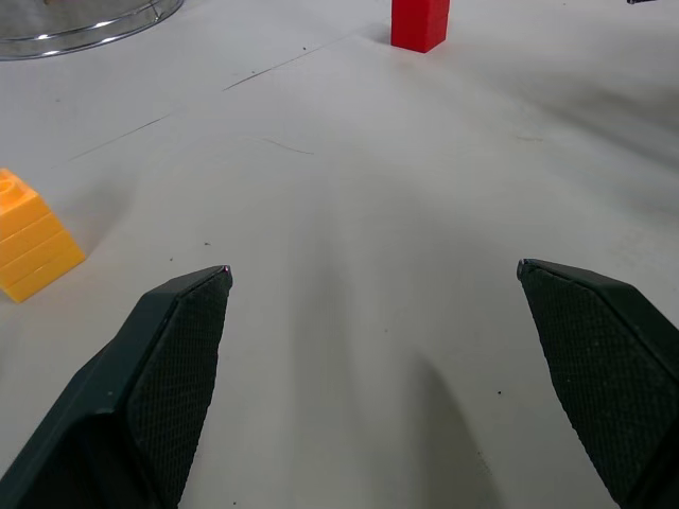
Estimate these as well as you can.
Question: Figure out the depth difference between the point at (183, 134) and the closer point at (663, 354)
Answer: The difference in camera distance, the point at (183, 134) minus the point at (663, 354), is 176 mm.

Question: Is the point at (17, 298) farther from the camera than the point at (131, 325), or is it the other way around?
Answer: From the camera's viewpoint, the farther of the point at (17, 298) and the point at (131, 325) is the point at (17, 298).

Question: Can you measure the point at (131, 325) to the point at (17, 298)?
Answer: The real-world distance between the point at (131, 325) and the point at (17, 298) is approximately 125 mm.

Question: Can you tell me whether the point at (116, 45) or the point at (324, 314) is closer to the camera?
Answer: In the comparison between the point at (116, 45) and the point at (324, 314), the closer to the camera is the point at (324, 314).

Question: What's the distance from my viewpoint to the point at (180, 427)?
Answer: By my estimate, the point at (180, 427) is 70 mm from the camera.

Question: How far from the point at (324, 314) is the point at (180, 427)?
Answer: The real-world distance between the point at (180, 427) and the point at (324, 314) is approximately 82 mm.

Question: Give an estimate of the distance between the point at (116, 45) and the point at (183, 134).
Answer: The Euclidean distance from the point at (116, 45) to the point at (183, 134) measures 158 mm.

